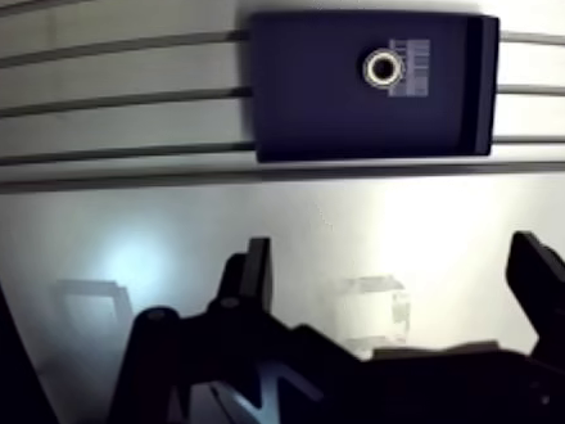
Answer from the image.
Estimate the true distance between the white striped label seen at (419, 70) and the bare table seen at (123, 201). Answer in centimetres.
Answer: 29.7
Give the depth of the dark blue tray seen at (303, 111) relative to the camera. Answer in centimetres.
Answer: 42.8
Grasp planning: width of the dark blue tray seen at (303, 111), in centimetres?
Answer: 13.1
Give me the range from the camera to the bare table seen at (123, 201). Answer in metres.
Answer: 0.447
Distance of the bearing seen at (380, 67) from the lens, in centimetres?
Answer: 41.1
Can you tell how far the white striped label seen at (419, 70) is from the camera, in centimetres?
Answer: 41.6
